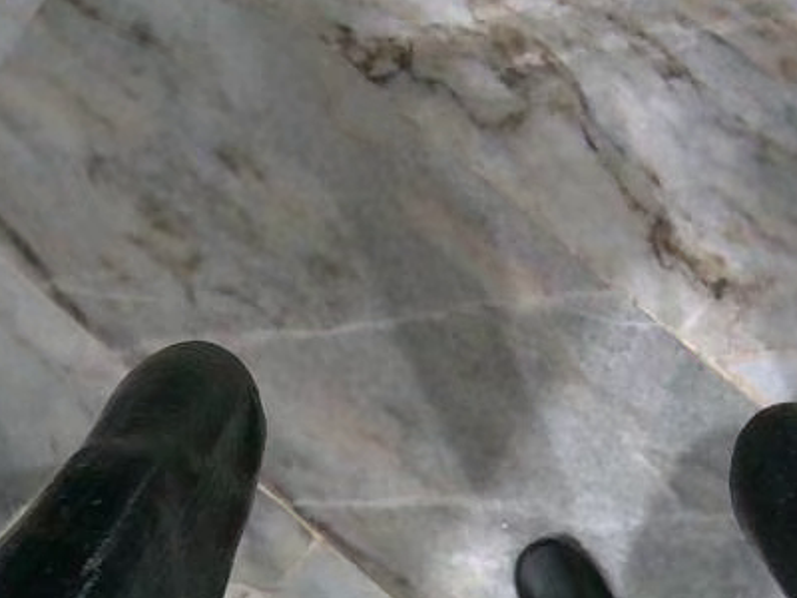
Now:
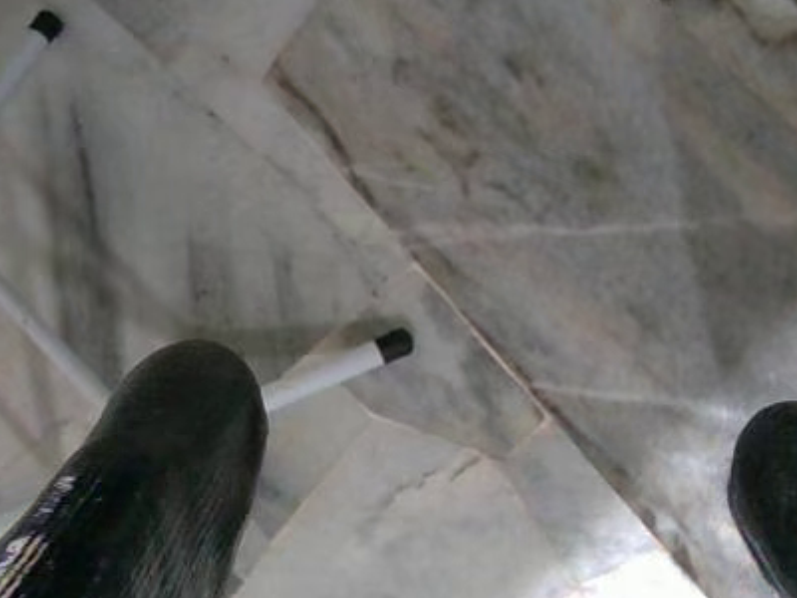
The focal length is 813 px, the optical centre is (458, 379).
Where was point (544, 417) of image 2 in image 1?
[314, 537]
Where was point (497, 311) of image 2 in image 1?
hidden
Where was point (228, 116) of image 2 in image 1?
out of view
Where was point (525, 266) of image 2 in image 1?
[269, 375]
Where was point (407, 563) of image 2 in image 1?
out of view
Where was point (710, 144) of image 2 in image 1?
[445, 231]
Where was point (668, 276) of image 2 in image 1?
[422, 369]
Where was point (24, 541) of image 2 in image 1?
on the gripper
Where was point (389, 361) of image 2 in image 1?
hidden
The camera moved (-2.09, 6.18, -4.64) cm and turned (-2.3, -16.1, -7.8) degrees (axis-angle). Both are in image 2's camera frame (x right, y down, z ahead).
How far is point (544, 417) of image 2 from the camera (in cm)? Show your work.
Same point in image 1: (314, 537)
Lens distortion: small
Without the rotation = (314, 537) rotated by (2.3, 16.1, 7.8) degrees = (526, 496)
Parallax in y = 496 - 417 = 79 px
Pixels from centre = 496 - 379 = 117 px
Depth = (focal length · move down - pixels from centre · move ahead) / parallax = (813 · 6.18 - 117 · (-4.64)) / 79 = (5024.34 - (-542.88)) / 79 = 5567.22 / 79 = 70.5 cm
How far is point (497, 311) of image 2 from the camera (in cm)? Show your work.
Same point in image 1: hidden, so can't triangulate
Depth ≈ 72.4 cm
